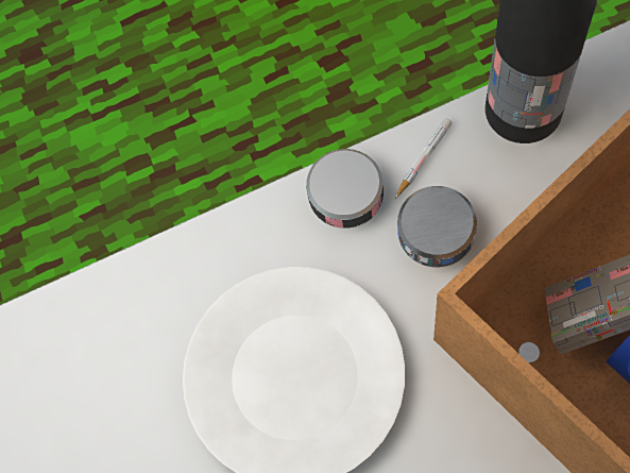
Prompt: Say the depth of the plate at (293, 376). Give it in centimeters.
Response: 108.4 cm.

Prompt: Say the depth of the pencil at (424, 155). Give it in centimeters.
Response: 115.1 cm.

Prompt: Say the depth of the coin at (529, 352). Give it in centimeters.
Response: 106.9 cm.

